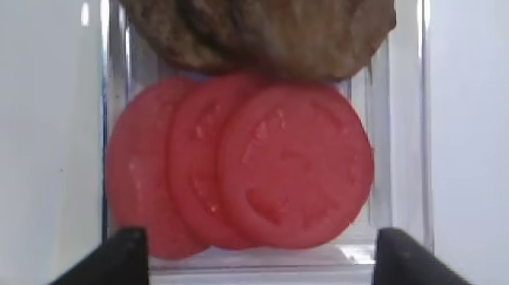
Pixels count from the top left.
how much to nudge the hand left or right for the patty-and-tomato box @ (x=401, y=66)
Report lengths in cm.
Right: 7.3 centimetres
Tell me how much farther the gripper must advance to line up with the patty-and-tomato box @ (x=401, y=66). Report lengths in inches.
7.3 inches
